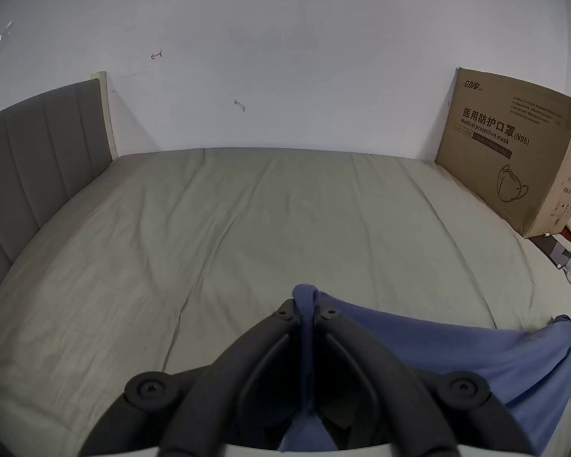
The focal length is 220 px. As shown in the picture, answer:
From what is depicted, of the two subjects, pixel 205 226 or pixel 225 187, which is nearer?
pixel 205 226

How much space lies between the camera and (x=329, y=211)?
1.578ft

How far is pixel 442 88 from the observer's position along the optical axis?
66.4 centimetres

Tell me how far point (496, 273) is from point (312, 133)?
30.23 inches

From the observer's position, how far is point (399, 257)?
370mm

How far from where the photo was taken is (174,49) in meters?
0.557

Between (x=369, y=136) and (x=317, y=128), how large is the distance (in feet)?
0.742

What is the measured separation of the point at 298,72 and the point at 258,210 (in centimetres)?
55.9

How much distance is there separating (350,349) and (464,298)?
0.367 metres

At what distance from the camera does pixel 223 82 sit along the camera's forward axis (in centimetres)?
66.2

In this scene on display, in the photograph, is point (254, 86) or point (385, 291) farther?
point (254, 86)

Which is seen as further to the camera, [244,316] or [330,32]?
[330,32]

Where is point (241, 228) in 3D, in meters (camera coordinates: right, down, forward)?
(-0.085, 0.000, 0.421)

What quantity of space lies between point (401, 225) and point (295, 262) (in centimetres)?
26.5

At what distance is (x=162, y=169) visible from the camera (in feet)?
2.088

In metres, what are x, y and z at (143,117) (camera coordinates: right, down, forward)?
(-0.592, -0.430, 0.701)

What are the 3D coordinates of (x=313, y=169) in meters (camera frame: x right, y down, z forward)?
(0.086, -0.186, 0.666)

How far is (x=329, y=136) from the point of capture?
81.5 cm

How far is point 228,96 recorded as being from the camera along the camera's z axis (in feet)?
2.288

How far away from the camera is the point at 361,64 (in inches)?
24.91

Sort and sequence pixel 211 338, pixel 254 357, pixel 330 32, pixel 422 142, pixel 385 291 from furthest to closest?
1. pixel 422 142
2. pixel 330 32
3. pixel 385 291
4. pixel 211 338
5. pixel 254 357

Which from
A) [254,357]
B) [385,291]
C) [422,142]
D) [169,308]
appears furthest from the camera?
[422,142]

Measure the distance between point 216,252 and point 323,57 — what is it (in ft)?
2.438
